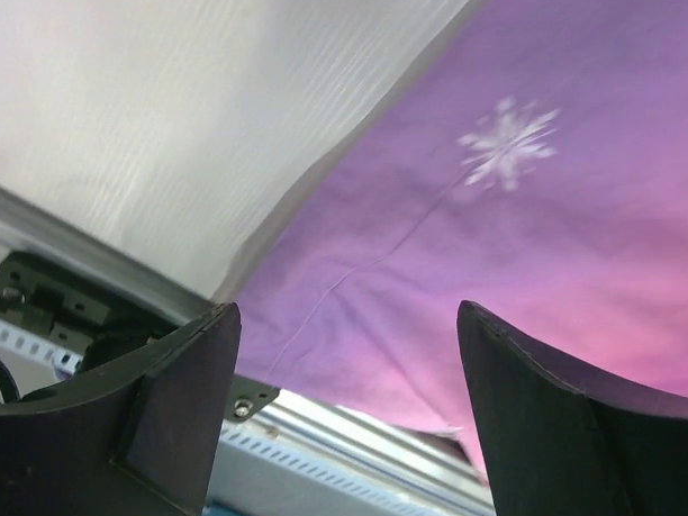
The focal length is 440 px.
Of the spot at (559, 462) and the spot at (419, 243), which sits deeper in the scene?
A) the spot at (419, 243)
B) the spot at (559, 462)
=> A
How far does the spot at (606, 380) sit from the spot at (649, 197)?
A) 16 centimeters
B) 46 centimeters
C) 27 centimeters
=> A
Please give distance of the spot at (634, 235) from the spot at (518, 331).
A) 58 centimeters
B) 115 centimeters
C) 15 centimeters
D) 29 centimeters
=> C
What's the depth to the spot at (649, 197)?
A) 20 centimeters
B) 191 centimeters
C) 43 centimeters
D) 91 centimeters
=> A
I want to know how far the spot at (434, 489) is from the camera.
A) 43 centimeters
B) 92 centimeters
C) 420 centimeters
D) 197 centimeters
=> A
